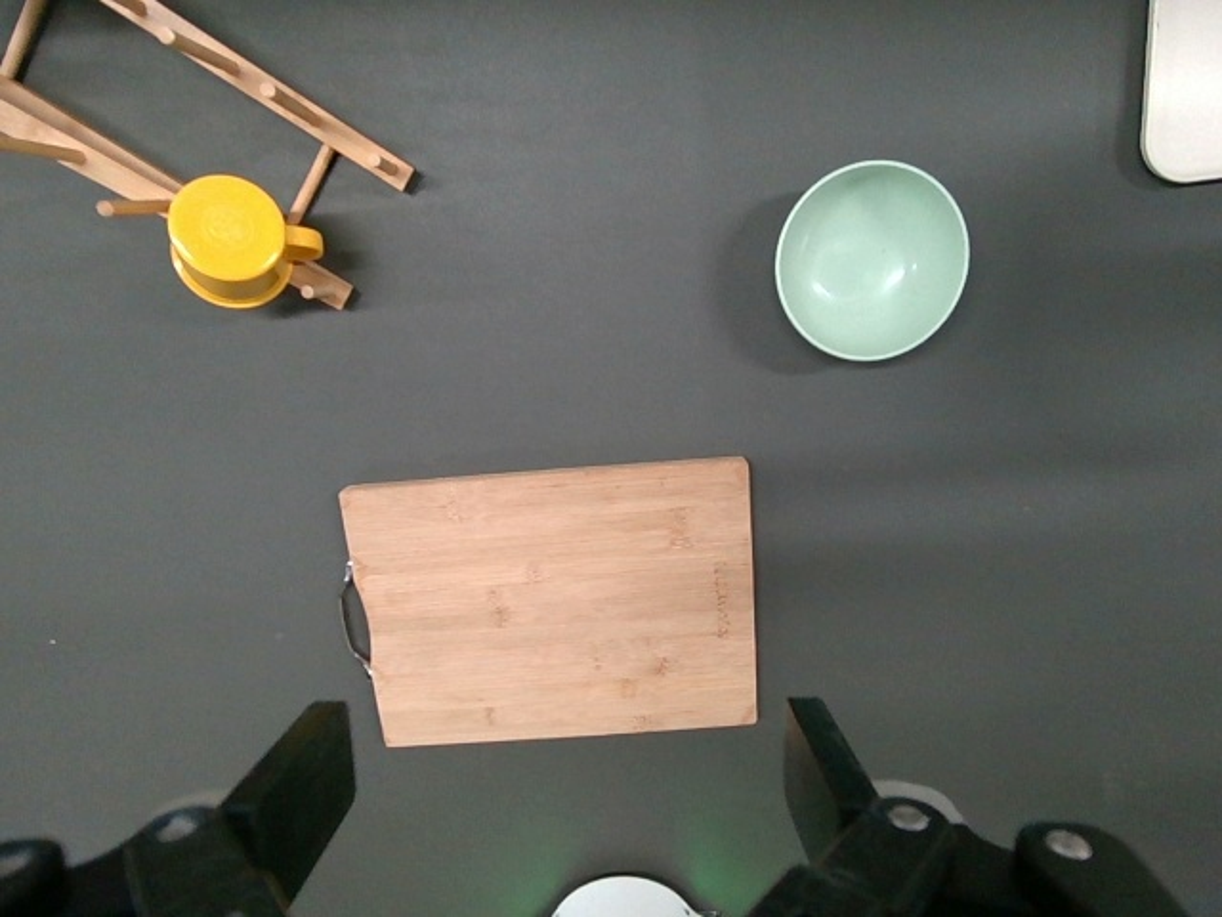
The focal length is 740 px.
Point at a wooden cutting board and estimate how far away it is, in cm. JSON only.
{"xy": [579, 600], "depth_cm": 61.4}
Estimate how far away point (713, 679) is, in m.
0.631
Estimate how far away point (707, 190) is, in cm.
54.8
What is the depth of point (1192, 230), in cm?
55.2
